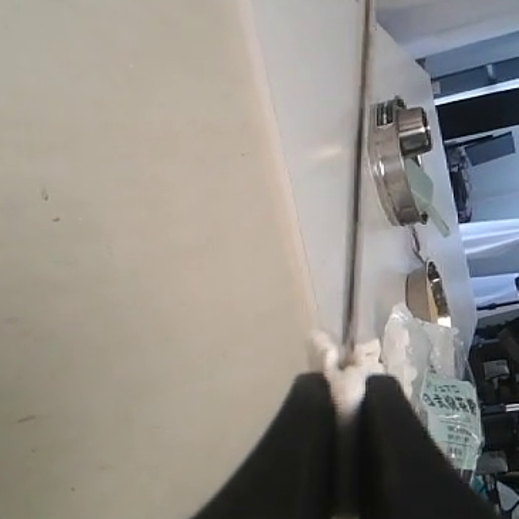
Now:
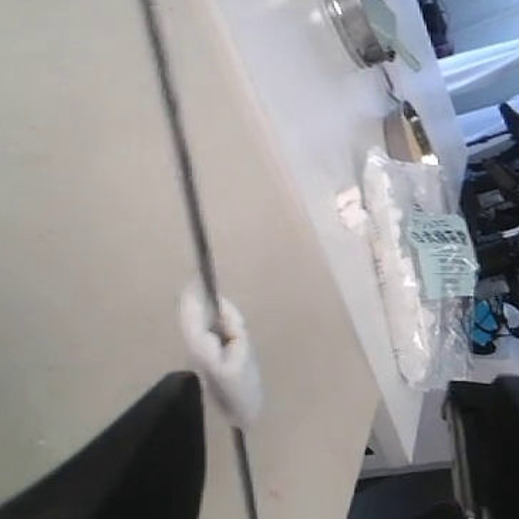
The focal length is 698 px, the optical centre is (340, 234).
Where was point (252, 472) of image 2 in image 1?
out of view
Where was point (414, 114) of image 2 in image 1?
[437, 275]
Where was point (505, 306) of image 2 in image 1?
[499, 485]
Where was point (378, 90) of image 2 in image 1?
[406, 248]
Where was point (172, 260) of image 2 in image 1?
[202, 391]
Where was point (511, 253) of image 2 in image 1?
[514, 430]
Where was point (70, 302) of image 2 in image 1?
[106, 420]
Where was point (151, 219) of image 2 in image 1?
[191, 347]
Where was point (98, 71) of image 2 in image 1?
[171, 201]
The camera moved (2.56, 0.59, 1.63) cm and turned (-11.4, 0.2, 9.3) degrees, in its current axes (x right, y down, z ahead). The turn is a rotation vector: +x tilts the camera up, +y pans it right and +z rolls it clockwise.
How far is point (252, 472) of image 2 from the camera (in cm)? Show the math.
In image 1: out of view, so can't triangulate
Depth by eye ≈ 44.0 cm
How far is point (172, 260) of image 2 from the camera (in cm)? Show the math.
In image 1: (202, 391)
Lens distortion: small
With the camera's turn undone = (202, 391) rotated by (11.4, -0.2, -9.3) degrees = (219, 270)
Shift in x = 219 − 172 = 47 px
Pixels from centre = 219 − 340 = -121 px
Depth = (focal length × move right − pixels from centre × move ahead) / shift = (698 × 2.56 − (-121) × 1.63) / 47 = (1786.88 − (-197.23)) / 47 = 1984.11 / 47 = 42.2 cm
